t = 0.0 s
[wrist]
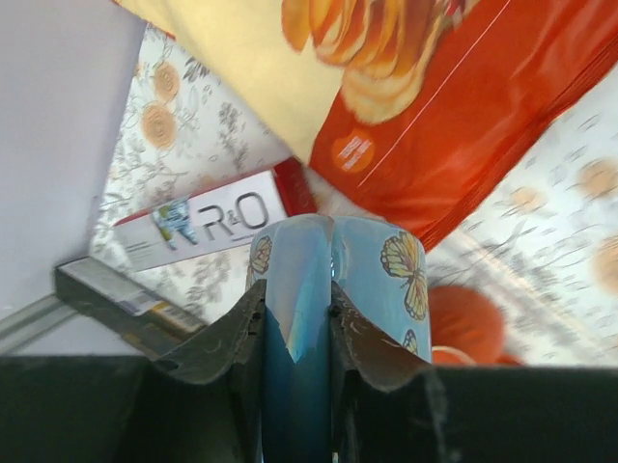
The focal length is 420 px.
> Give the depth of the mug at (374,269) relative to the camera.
Approximately 159 millimetres.
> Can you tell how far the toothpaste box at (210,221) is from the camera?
Estimated at 312 millimetres.
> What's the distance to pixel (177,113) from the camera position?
It's about 343 millimetres away.
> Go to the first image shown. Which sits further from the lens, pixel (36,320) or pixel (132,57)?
That would be pixel (36,320).
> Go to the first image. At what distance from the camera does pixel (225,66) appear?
The depth is 270 millimetres.
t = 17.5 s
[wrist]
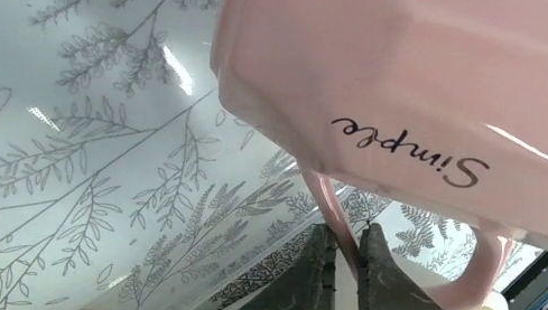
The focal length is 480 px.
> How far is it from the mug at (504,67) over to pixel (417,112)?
About 18 millimetres apart.
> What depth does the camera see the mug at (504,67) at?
Roughly 84 millimetres.
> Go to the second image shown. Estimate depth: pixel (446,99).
It's about 87 millimetres away.
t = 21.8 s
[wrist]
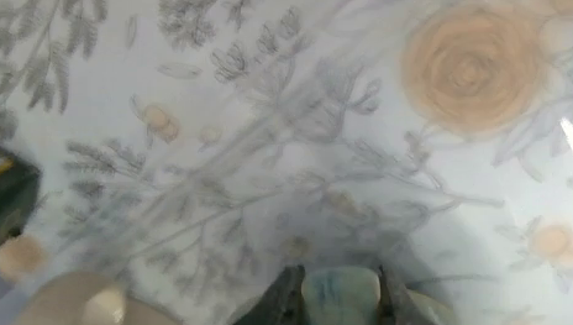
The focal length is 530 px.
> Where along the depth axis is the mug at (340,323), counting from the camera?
The depth is 111 millimetres.
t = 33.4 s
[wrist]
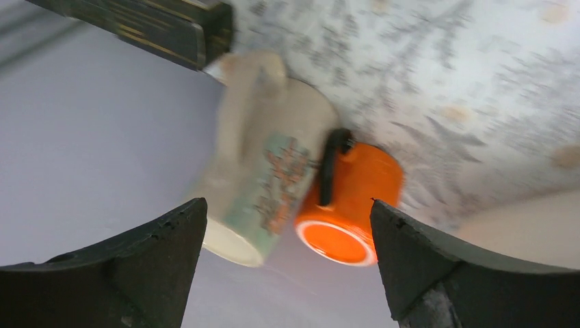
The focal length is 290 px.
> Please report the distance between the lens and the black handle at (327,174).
235 millimetres.
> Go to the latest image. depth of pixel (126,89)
Roughly 308 millimetres from the viewpoint.
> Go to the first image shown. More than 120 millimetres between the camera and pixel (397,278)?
yes
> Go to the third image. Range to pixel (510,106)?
Roughly 149 millimetres.
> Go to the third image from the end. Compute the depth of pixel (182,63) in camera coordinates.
Roughly 175 millimetres.
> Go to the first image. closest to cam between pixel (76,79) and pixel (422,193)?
Pixel (422,193) is in front.
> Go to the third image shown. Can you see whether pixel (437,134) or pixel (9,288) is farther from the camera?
pixel (9,288)
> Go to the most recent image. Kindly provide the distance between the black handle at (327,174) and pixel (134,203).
I get 179 millimetres.
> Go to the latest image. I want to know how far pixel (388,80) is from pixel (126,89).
Around 262 millimetres, point to point.
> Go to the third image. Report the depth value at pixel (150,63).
About 184 millimetres.
